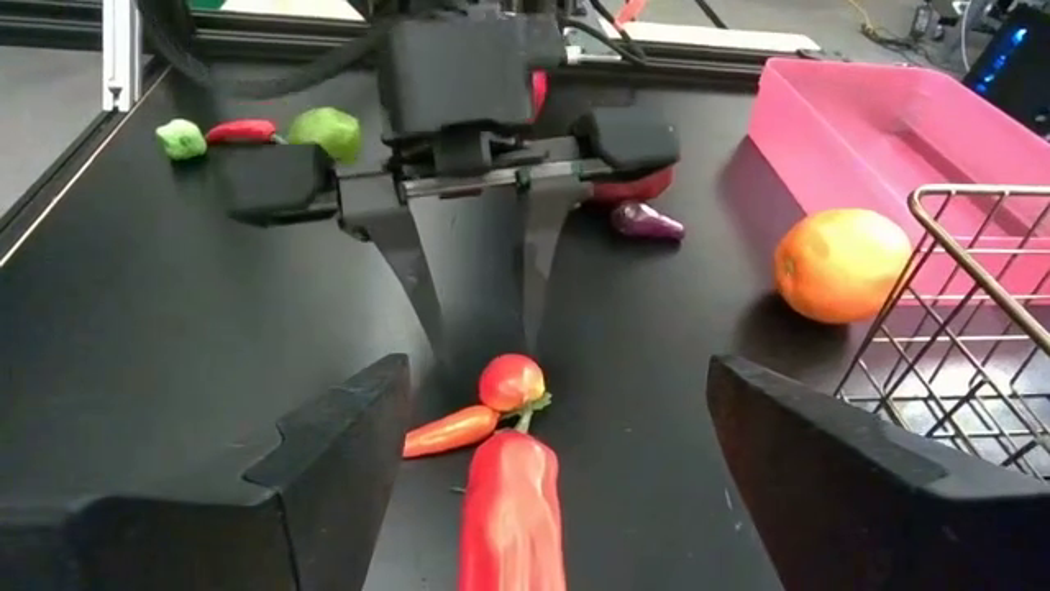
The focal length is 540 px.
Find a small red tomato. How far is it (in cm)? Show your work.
Position in the image: (512, 386)
Edge pixels: (480, 392), (540, 371)
Size in the image = √((540 − 480)² + (392 − 371)²) = 64 px
True size ≈ 3.1 cm
Distance from the camera = focal length × true size ÷ size in the image = 540 × 3.1 ÷ 64 = 26.2 cm
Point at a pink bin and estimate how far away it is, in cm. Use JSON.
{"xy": [870, 130], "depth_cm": 53.8}
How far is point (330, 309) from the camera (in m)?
0.309
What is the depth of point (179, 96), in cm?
45.9
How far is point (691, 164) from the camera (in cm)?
46.6
